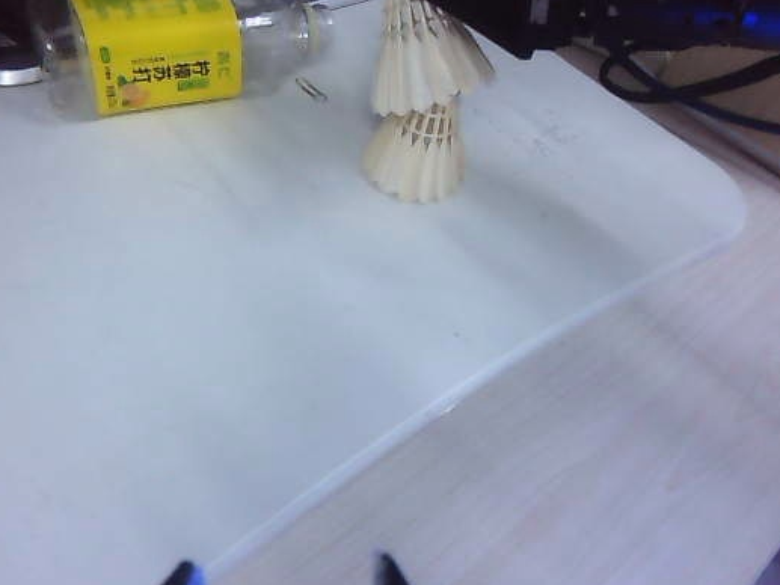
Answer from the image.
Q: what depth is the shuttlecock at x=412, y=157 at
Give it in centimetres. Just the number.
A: 37.7
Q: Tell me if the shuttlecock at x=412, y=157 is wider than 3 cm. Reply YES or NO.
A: YES
